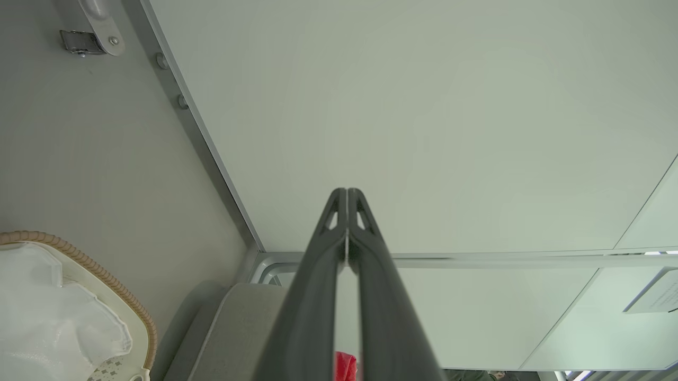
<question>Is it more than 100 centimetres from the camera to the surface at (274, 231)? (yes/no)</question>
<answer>No.</answer>
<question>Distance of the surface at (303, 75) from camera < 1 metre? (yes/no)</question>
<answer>Yes.</answer>
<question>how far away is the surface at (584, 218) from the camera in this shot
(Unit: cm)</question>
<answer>About 65.0 centimetres.</answer>
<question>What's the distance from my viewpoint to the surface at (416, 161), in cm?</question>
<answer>About 61.5 centimetres.</answer>
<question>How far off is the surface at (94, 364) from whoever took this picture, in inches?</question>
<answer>About 14.0 inches.</answer>
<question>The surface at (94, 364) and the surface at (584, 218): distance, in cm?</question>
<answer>About 106.6 centimetres.</answer>
